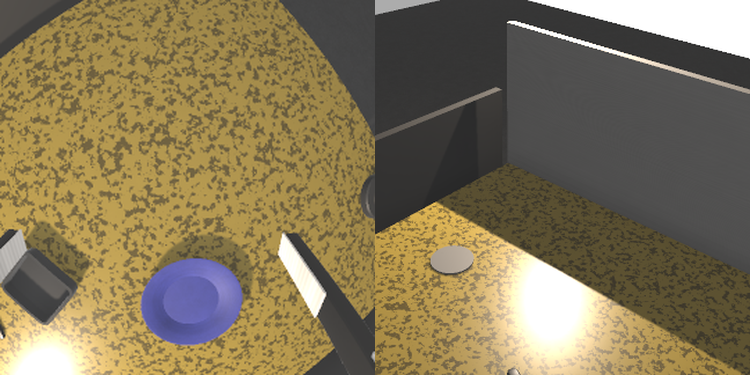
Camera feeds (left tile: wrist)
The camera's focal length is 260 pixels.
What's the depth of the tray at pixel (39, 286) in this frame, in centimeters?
36.7 cm
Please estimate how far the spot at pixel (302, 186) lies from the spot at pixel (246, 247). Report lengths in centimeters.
14.0 cm
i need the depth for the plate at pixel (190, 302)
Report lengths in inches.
15.7 in
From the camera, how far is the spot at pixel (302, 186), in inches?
16.6 in
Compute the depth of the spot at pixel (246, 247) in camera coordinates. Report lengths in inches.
16.2 in
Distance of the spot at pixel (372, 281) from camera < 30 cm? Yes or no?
No
